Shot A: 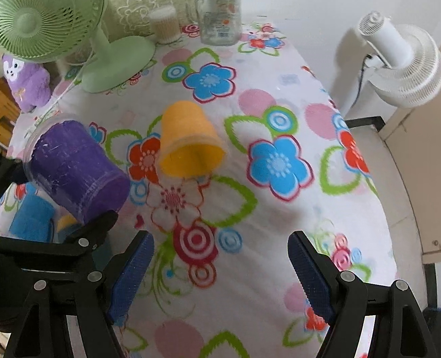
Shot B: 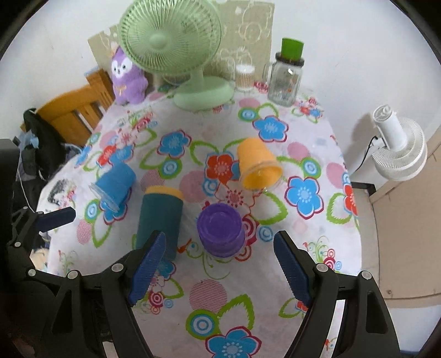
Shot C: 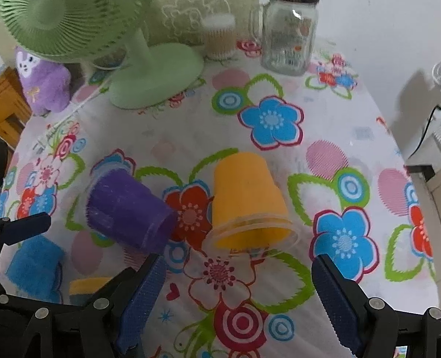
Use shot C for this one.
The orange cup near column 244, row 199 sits 166 mm from the camera.
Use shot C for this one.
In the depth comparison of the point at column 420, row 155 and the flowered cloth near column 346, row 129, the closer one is the flowered cloth near column 346, row 129.
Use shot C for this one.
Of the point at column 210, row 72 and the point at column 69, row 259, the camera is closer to the point at column 69, row 259.
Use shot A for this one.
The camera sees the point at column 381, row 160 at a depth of 967 mm.
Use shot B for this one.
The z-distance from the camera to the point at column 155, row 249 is 96 mm.
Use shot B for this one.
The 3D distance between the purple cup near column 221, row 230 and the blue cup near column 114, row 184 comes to 205 mm.
